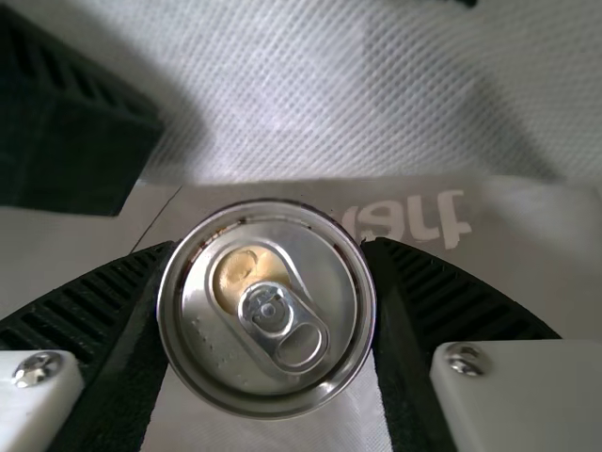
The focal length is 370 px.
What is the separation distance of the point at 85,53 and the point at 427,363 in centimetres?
8.6

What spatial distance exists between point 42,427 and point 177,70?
62 millimetres

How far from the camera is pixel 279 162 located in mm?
77

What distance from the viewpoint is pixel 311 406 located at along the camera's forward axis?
0.292 feet

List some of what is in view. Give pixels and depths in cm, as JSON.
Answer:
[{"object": "can", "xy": [268, 309], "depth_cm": 9.0}]

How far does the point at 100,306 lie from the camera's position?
0.083m

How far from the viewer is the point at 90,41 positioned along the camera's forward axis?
0.067 meters

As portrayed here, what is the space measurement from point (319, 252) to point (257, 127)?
3.6 cm

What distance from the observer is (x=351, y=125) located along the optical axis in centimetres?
6.8

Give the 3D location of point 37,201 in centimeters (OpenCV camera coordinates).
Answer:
(-4.6, -0.4, 6.4)

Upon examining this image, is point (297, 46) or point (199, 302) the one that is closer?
point (297, 46)

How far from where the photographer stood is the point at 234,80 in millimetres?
67

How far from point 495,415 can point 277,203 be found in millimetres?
62

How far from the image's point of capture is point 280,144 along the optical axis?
74 millimetres

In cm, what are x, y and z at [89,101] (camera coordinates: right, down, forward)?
(-3.5, -2.0, 6.0)

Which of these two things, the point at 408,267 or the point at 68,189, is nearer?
the point at 68,189

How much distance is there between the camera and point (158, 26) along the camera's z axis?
0.064m
